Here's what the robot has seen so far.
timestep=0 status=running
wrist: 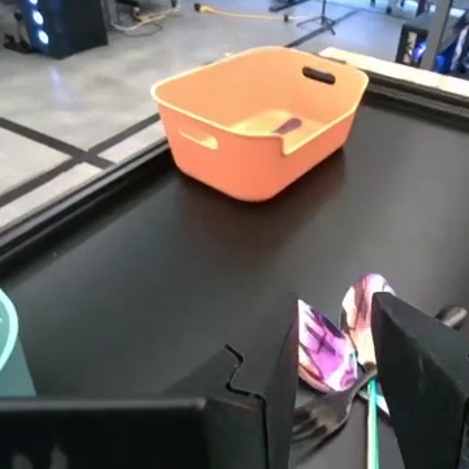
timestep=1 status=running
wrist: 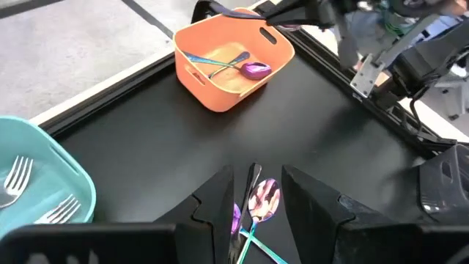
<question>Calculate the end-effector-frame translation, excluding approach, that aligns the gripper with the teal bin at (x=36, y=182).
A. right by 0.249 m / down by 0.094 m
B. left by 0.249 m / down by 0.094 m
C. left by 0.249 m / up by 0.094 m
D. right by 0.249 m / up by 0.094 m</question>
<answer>B</answer>
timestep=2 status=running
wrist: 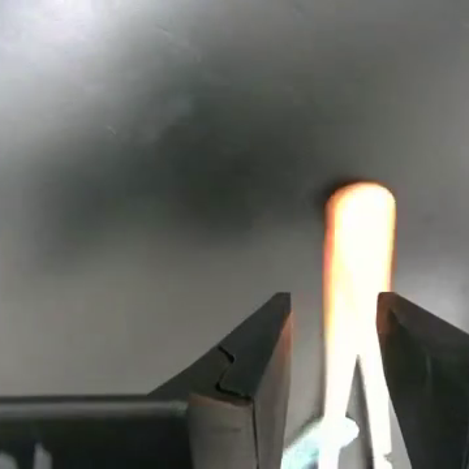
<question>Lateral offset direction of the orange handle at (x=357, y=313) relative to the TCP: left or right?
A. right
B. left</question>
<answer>A</answer>
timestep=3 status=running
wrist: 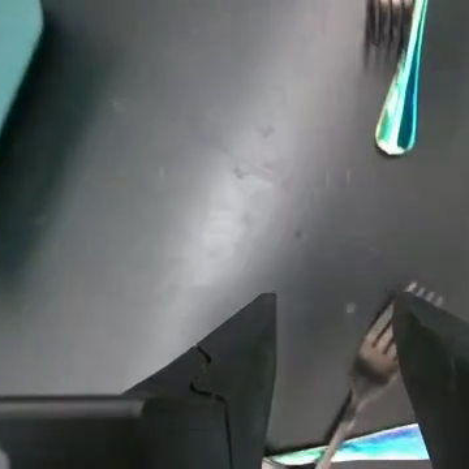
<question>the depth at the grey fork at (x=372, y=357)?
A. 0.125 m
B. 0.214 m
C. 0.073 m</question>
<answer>B</answer>
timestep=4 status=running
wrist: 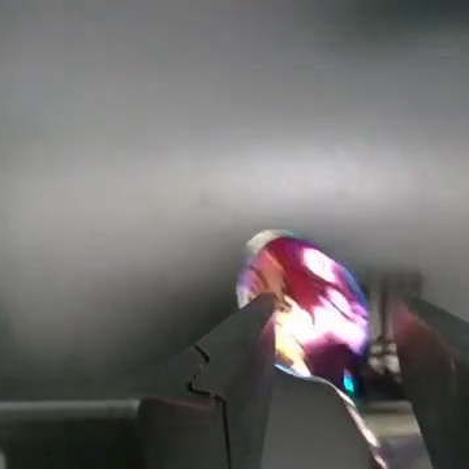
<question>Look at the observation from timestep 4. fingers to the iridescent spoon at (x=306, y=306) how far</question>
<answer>0.020 m</answer>
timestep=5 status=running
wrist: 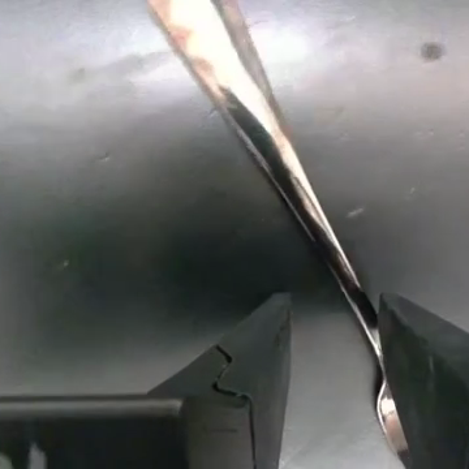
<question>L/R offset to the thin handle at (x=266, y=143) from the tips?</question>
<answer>left by 0.017 m</answer>
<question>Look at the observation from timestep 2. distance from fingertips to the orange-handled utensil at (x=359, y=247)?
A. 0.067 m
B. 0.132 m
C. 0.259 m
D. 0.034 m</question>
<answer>D</answer>
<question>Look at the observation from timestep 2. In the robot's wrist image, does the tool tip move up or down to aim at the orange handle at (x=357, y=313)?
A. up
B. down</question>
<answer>B</answer>
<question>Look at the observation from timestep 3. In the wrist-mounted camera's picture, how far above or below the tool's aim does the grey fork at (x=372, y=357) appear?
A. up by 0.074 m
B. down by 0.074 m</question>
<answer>B</answer>
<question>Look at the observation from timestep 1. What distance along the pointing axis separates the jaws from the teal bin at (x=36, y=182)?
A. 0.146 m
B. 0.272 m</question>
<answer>A</answer>
